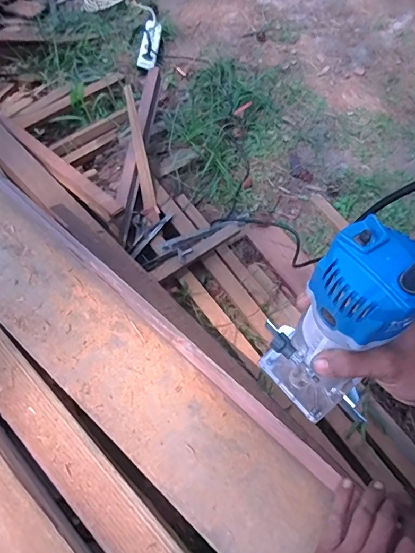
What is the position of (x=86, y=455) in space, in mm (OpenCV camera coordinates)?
(-159, 236, 558)

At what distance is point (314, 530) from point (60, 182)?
2.768 ft

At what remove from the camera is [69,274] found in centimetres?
61.9

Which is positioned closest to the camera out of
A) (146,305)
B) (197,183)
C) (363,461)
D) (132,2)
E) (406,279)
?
(406,279)

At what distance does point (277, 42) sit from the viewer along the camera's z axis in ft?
4.699

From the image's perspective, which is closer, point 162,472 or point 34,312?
point 162,472

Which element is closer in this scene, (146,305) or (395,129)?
(146,305)

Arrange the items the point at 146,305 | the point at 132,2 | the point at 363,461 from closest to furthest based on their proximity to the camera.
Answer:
the point at 146,305 < the point at 363,461 < the point at 132,2

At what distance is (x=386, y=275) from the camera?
28.3 centimetres

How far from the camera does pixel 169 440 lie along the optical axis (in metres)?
0.521

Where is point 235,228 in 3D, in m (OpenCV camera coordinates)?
(0.064, -0.109, 0.958)

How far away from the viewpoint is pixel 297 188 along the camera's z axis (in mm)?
1143

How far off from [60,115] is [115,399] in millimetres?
948

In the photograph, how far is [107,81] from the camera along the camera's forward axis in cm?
123.1

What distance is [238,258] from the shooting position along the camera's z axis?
101.6 cm

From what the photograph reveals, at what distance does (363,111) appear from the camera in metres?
1.255

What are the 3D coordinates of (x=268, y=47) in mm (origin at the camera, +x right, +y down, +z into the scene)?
(203, -767, 1420)

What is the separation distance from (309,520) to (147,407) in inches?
9.04

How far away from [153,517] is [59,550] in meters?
0.112

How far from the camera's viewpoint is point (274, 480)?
0.504m

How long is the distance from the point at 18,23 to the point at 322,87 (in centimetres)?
109.8

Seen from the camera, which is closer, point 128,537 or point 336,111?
point 128,537

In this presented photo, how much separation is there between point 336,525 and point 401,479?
16.15 inches
